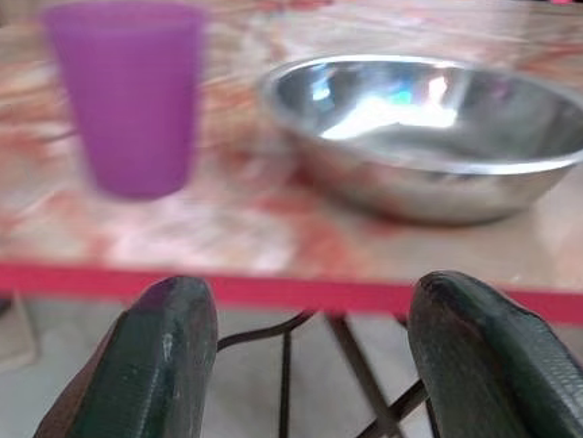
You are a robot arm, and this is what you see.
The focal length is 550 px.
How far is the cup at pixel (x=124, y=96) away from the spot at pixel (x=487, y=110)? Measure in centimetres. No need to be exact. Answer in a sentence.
The cup at pixel (x=124, y=96) and the spot at pixel (x=487, y=110) are 21 cm apart.
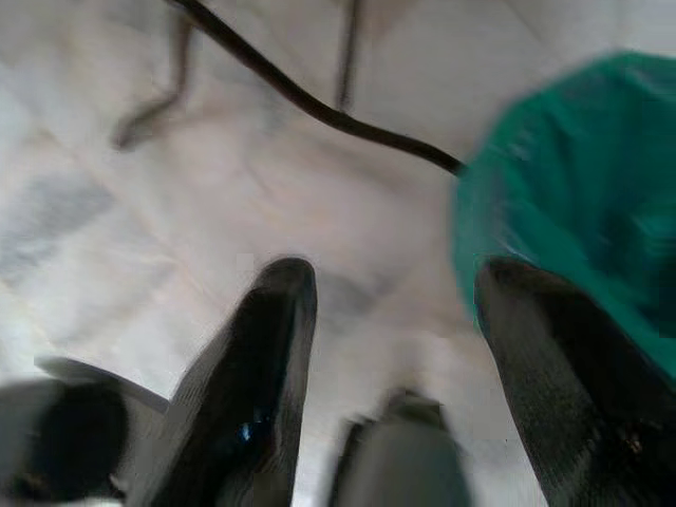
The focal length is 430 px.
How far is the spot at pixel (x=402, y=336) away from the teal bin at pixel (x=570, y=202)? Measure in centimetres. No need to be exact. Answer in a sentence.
The spot at pixel (x=402, y=336) and the teal bin at pixel (x=570, y=202) are 31 cm apart.
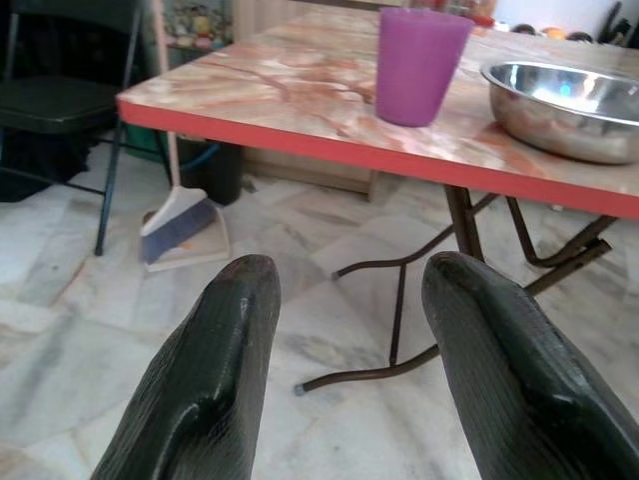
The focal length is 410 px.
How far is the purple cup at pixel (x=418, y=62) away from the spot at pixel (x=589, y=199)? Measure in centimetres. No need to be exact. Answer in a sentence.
The purple cup at pixel (x=418, y=62) and the spot at pixel (x=589, y=199) are 16 cm apart.
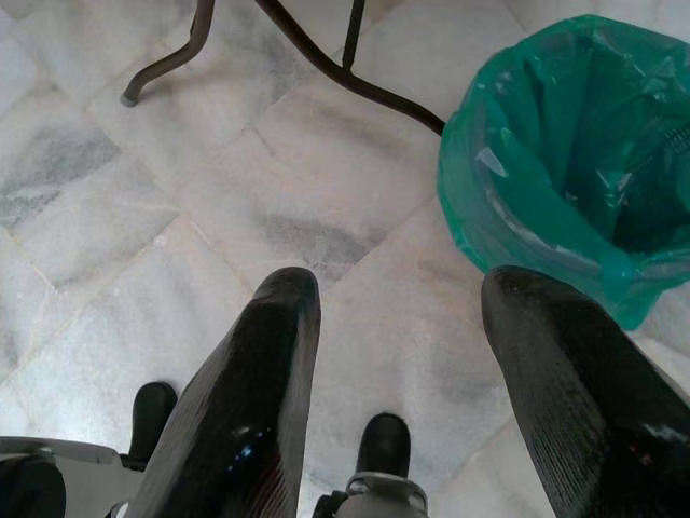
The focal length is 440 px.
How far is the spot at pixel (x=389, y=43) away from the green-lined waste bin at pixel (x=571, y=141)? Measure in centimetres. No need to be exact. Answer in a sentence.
The spot at pixel (x=389, y=43) and the green-lined waste bin at pixel (x=571, y=141) are 43 cm apart.
